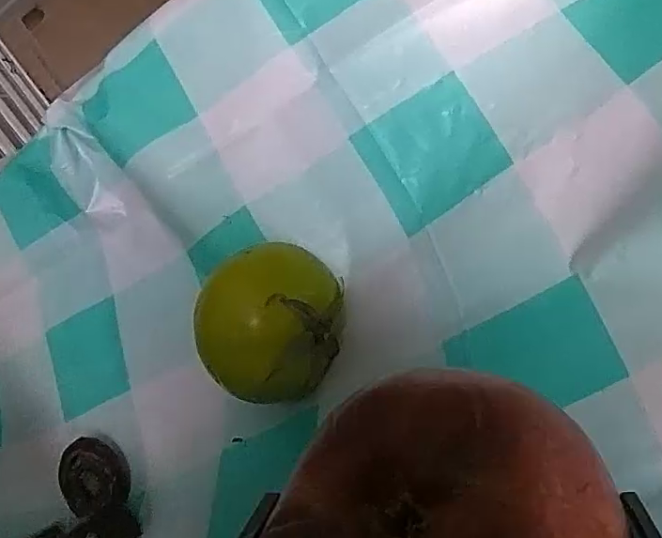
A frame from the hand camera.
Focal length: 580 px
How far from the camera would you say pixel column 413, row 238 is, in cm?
~24.8 centimetres
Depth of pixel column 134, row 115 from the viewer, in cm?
~28.6 centimetres
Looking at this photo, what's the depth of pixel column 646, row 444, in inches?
~4.9 inches
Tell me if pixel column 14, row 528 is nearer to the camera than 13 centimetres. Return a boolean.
False
